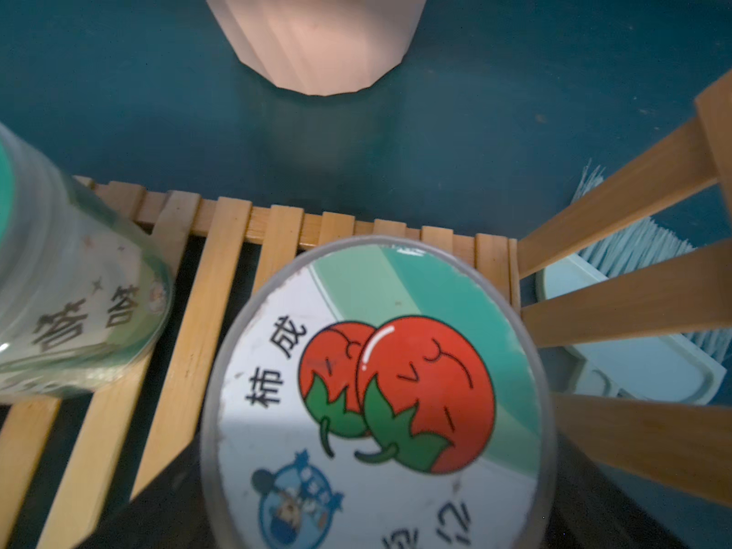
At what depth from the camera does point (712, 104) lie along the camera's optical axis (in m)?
0.084

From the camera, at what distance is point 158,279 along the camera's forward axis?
5.94 inches

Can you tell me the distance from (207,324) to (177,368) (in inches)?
0.93

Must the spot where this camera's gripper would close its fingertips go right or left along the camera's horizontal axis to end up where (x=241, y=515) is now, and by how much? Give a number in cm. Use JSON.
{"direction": "left", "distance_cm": 2.4}

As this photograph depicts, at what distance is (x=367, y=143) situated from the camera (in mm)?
226

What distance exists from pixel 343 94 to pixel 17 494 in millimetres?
275

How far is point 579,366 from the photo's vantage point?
0.190 m

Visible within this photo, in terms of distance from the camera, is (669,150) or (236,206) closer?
(669,150)

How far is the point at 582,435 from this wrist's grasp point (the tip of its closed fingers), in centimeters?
9.0

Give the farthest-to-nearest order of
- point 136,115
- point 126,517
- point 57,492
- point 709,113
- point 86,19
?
1. point 86,19
2. point 136,115
3. point 57,492
4. point 709,113
5. point 126,517

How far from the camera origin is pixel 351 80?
0.706 ft

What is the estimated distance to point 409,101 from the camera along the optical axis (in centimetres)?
24.2

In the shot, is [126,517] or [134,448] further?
[134,448]

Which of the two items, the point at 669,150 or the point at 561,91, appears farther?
the point at 561,91

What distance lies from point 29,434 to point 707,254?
26.4cm

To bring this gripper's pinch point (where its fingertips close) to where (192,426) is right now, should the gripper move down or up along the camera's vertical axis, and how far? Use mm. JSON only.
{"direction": "down", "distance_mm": 22}

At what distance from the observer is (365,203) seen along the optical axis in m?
0.212

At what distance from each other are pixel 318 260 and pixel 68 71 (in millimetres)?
287

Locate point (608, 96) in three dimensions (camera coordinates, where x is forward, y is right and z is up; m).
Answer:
(0.265, 0.215, 0.147)

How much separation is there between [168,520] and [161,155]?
0.212m

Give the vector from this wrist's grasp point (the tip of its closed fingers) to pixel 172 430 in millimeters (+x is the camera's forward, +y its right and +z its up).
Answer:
(52, -93, -23)

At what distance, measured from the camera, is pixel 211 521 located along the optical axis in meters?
0.062

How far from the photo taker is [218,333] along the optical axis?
0.166m

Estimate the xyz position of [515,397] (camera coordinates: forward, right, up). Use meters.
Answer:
(0.072, 0.034, -0.026)

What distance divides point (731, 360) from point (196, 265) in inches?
13.50

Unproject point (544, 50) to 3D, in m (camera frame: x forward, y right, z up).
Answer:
(0.274, 0.165, 0.193)

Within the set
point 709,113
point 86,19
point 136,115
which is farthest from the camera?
point 86,19
